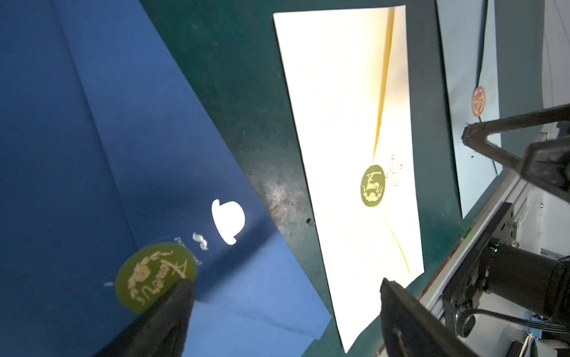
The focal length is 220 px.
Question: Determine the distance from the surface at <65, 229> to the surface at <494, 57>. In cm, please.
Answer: 38.3 cm

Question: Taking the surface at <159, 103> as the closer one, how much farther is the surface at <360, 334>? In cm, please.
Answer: 9.7 cm

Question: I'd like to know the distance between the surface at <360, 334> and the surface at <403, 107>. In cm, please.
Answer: 17.7 cm

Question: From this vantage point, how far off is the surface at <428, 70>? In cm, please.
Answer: 18.1 cm

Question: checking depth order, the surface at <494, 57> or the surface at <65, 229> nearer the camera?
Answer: The surface at <65, 229>

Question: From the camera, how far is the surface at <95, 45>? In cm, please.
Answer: 7.7 cm

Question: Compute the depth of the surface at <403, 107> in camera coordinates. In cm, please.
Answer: 17.1 cm

